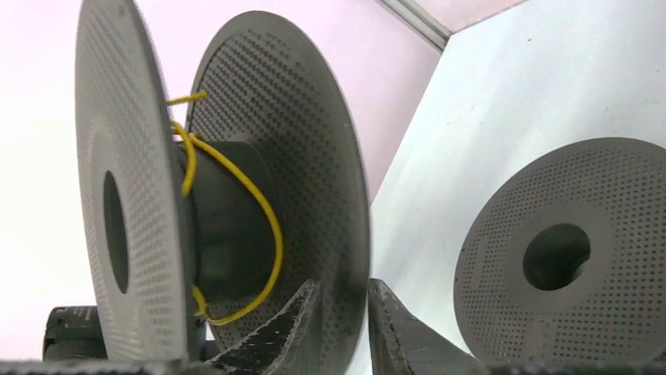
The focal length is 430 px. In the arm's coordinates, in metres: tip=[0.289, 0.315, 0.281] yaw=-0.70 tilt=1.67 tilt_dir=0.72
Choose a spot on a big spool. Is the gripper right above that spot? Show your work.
Big spool: pixel (171, 241)
Where the gripper would land: (344, 289)
Offset right in the picture ≈ 0.002 m
Offset up in the picture ≈ -0.014 m (measured in the arm's xy plane; from this camera angle, the point appears above the landing spot)
Picture right, in the arm's axes = (cos(yaw), sin(yaw)) = (cos(-0.70), sin(-0.70)) = (0.765, -0.644)
Picture up, in the arm's axes = (-sin(yaw), cos(yaw)) = (0.644, 0.765)
Move = offset right × picture right + offset up × picture up = 0.002 × (0.765, -0.644) + (-0.014) × (0.644, 0.765) = (-0.007, -0.012) m
Target = tip + move = (0.289, 0.315) + (-0.007, -0.012) = (0.282, 0.303) m
Length of the move = √((-0.007)² + (-0.012)²) = 0.014 m
Lined up (within 0.02 m)? 0.014 < 0.02, so yes
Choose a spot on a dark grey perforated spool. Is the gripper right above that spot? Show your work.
Dark grey perforated spool: pixel (607, 194)
Where the gripper would land: (344, 289)
Offset right in the picture ≈ 0.057 m
Offset up in the picture ≈ 0.148 m
Picture right, in the arm's axes = (cos(yaw), sin(yaw)) = (cos(-0.70), sin(-0.70)) = (0.765, -0.644)
Picture up, in the arm's axes = (-sin(yaw), cos(yaw)) = (0.644, 0.765)
Move = offset right × picture right + offset up × picture up = 0.057 × (0.765, -0.644) + 0.148 × (0.644, 0.765) = (0.139, 0.077) m
Target = tip + move = (0.289, 0.315) + (0.139, 0.077) = (0.428, 0.392) m
Length of the move = √(0.139² + 0.077²) = 0.159 m
Lined up (within 0.02 m)? 0.159 ≥ 0.02, so no
